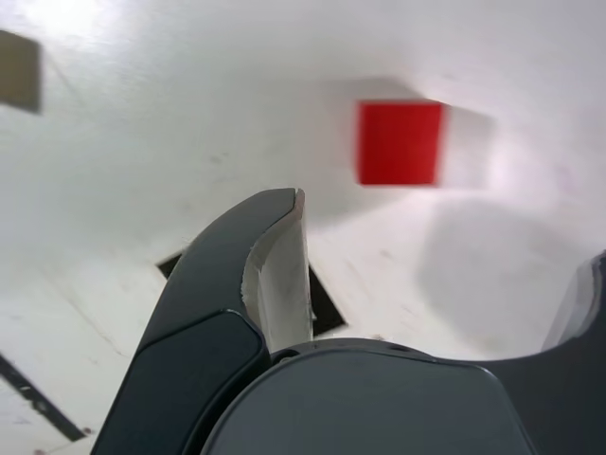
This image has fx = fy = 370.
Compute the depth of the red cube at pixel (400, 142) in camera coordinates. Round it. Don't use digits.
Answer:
eighteen centimetres
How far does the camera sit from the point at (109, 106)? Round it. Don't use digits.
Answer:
twenty-two centimetres
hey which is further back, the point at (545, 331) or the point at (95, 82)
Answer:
the point at (545, 331)
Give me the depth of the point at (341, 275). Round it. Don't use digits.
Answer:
twenty-five centimetres
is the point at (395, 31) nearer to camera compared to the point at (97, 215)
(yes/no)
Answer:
yes
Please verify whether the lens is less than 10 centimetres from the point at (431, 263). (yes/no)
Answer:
no
